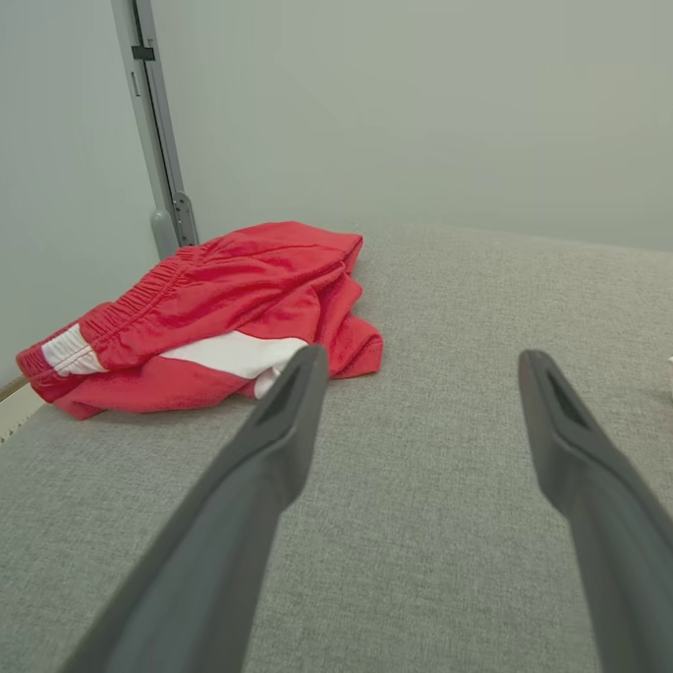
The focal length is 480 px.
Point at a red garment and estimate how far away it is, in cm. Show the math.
Pixel: (192, 342)
Endpoints: (18, 363), (361, 289)
Size in the image = √((361 - 18)² + (363 - 289)²) = 351 px
Physical size ≈ 21.3 cm
Depth = focal length × physical size / size in the image = 480 × 21.3 / 351 = 29.1 cm
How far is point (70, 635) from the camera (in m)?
0.190
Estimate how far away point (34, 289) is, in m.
0.621
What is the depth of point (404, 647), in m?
0.188
